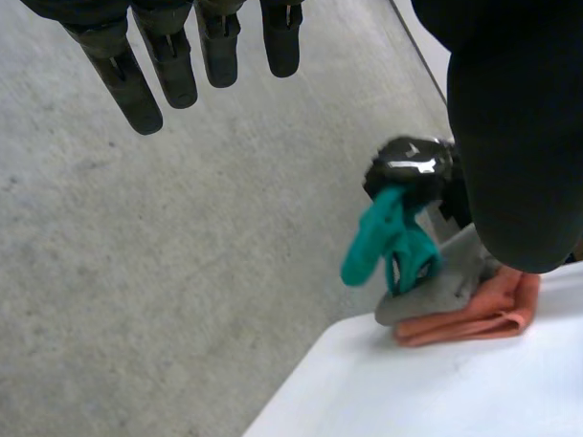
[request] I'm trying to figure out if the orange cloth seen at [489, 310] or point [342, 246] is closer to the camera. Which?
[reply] orange cloth seen at [489, 310]
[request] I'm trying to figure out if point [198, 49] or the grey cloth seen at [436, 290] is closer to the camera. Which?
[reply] grey cloth seen at [436, 290]
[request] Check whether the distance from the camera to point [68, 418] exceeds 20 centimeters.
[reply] Yes
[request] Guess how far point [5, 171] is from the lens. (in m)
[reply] 0.574
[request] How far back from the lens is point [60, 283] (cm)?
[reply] 57.4
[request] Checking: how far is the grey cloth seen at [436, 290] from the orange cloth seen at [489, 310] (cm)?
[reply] 8.1
